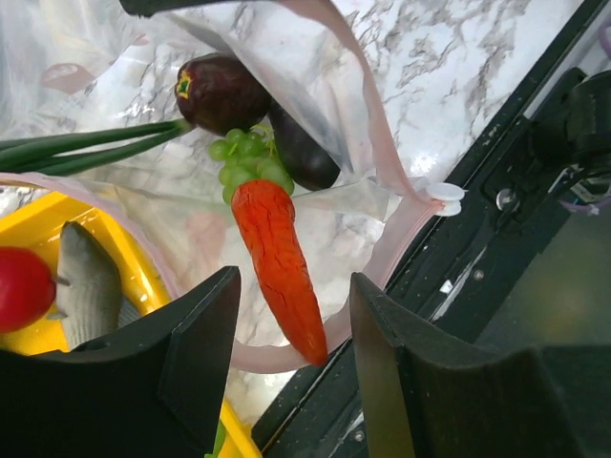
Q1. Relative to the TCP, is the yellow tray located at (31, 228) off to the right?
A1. no

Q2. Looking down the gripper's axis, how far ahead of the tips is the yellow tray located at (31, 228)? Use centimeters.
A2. 15.7

